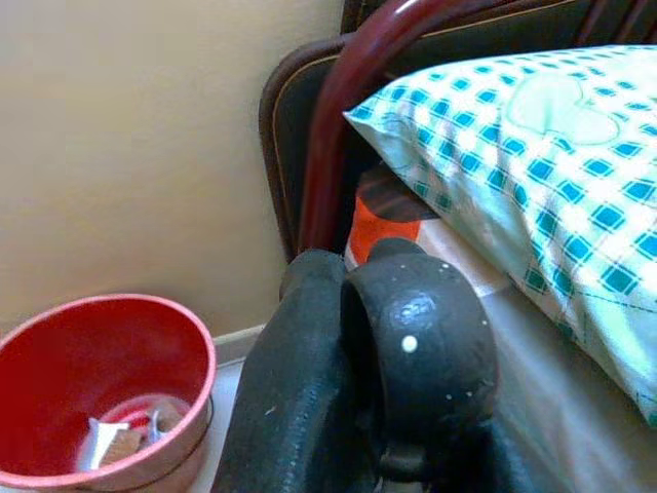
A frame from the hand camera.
> Say how far the surface at 213,62 is from the surface at 73,409. Answer in millimetres.
578 mm.
> What's the front-to-back distance from the surface at 213,62 to the surface at 73,409, relative to the camera? Answer in millimetres.
197 mm.
> Farther one, the surface at 210,332 or the surface at 480,92?
The surface at 210,332.
